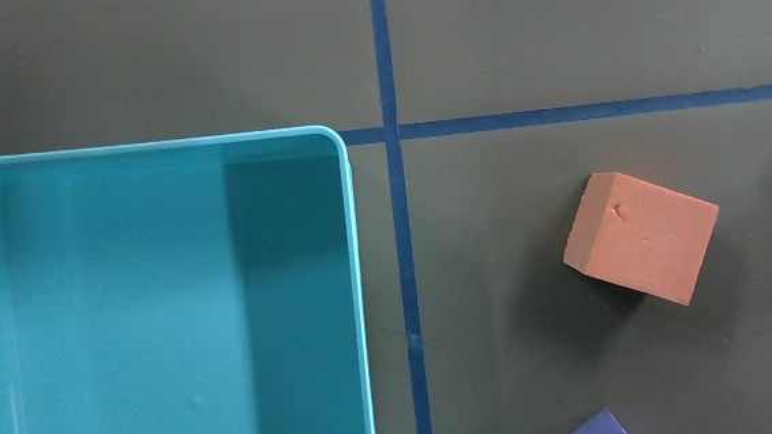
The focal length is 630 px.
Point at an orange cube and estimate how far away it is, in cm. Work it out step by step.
Pixel: (641, 235)
Opposite edges: (577, 215), (703, 255)
Span in the image = √((703 - 577)² + (255 - 215)²) = 132 px
Physical span ≈ 7.7 cm
Depth = focal length × physical span / span in the image = 630 × 7.7 / 132 = 36.8 cm
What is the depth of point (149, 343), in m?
0.40
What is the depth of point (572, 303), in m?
0.41
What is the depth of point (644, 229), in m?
0.36
